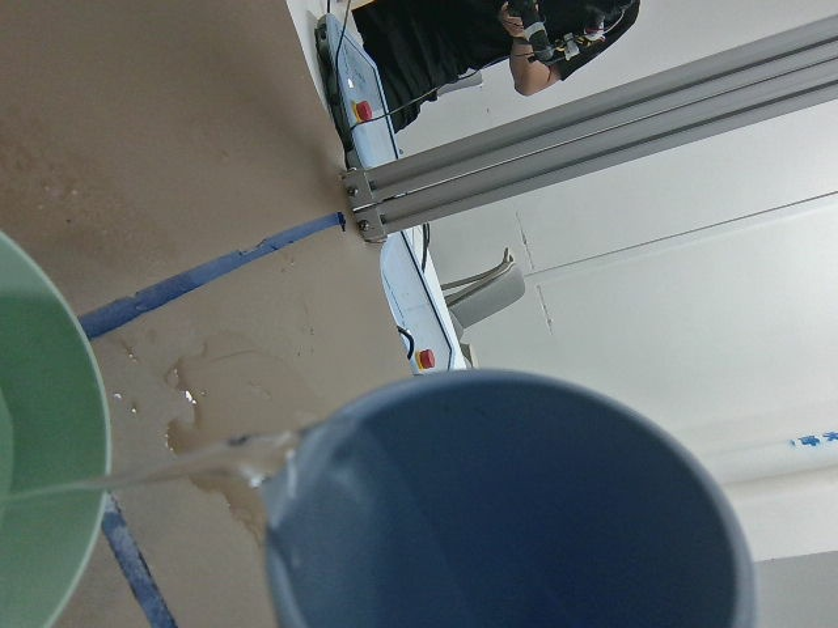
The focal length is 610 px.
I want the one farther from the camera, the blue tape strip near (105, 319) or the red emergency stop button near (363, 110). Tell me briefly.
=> I think the red emergency stop button.
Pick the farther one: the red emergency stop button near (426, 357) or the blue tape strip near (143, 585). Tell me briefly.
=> It's the red emergency stop button.
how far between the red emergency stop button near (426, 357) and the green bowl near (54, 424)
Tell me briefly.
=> They're about 72.9 centimeters apart.
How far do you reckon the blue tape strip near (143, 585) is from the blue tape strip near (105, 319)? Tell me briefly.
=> My estimate is 10.7 centimeters.
